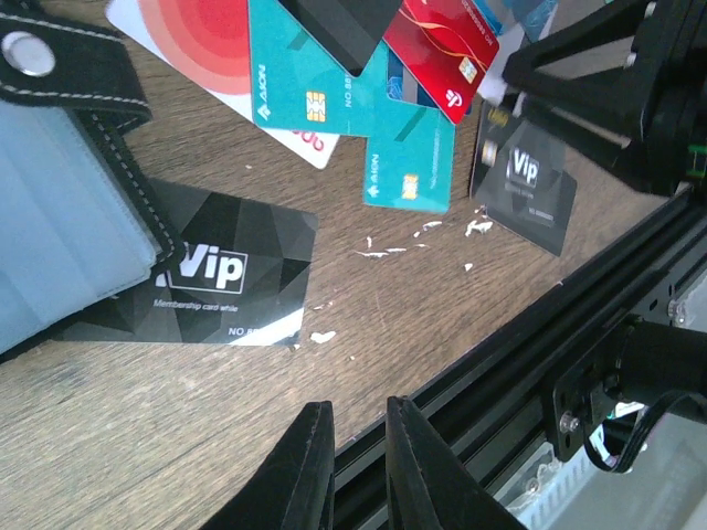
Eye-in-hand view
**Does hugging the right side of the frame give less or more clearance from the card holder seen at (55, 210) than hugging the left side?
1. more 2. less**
1. more

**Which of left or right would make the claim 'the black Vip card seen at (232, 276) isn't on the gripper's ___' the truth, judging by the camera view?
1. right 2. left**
1. right

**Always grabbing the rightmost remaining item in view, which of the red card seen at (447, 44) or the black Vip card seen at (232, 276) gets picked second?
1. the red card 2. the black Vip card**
2. the black Vip card

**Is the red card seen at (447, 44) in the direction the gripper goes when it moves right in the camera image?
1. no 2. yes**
2. yes

